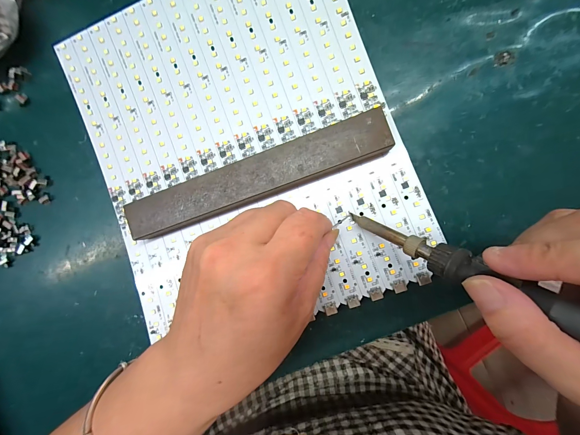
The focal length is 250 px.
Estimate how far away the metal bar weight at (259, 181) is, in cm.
19.8
